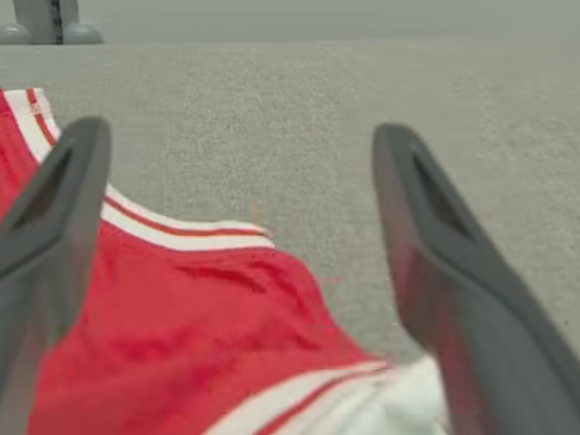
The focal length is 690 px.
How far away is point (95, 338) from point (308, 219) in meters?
0.097

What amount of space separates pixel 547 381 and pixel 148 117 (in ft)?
0.898

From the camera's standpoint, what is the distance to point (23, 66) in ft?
1.196

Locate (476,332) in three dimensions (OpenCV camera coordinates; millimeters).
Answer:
(20, 12, 77)

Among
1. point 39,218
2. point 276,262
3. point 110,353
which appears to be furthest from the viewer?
point 276,262

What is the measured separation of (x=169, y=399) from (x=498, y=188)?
178 millimetres

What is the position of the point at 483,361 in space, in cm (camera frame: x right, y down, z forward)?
(2.0, 1.4, 7.4)

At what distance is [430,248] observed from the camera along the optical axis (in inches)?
3.35

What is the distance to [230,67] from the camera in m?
0.375

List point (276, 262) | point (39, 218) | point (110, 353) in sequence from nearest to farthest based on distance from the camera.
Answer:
point (39, 218), point (110, 353), point (276, 262)

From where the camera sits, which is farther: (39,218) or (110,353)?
(110,353)

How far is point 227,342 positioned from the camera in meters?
0.203

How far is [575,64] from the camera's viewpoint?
15.97 inches

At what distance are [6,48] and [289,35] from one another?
36.7 cm

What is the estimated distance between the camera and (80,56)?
37.9 cm

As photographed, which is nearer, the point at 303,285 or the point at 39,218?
the point at 39,218

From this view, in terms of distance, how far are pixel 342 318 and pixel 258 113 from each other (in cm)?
13.1

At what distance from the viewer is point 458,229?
0.089 m

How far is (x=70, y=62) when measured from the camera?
370 mm

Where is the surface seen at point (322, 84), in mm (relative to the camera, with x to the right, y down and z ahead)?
(18, -72, 363)

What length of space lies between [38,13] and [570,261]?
0.573 m

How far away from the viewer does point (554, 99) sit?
0.367 meters
